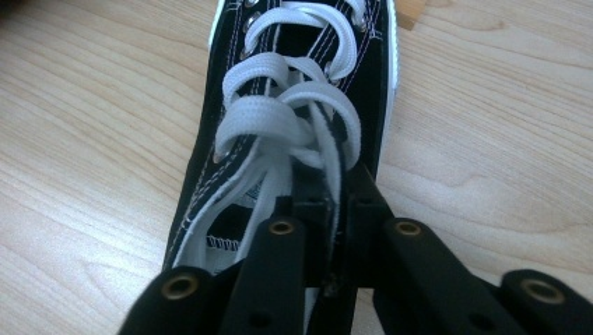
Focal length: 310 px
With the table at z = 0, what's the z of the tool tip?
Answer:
1.7 inches
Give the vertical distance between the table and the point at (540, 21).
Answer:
0.0 inches
